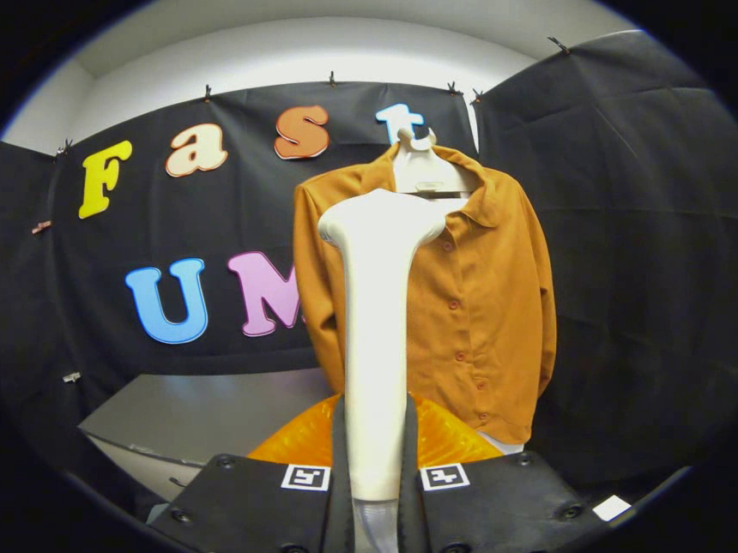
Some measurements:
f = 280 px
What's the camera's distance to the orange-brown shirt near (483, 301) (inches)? The camera is separated from the orange-brown shirt near (483, 301) by 16.7 inches.
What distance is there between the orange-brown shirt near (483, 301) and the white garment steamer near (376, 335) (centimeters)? A straight line from the orange-brown shirt near (483, 301) to the white garment steamer near (376, 335) would be 34.9 centimeters long.
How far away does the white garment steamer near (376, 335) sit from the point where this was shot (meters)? The estimated depth of the white garment steamer near (376, 335) from the camera is 0.126 meters.
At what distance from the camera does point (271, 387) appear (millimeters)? The camera sees point (271, 387) at a depth of 481 millimeters.
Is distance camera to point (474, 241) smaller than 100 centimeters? yes
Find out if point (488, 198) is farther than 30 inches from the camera no
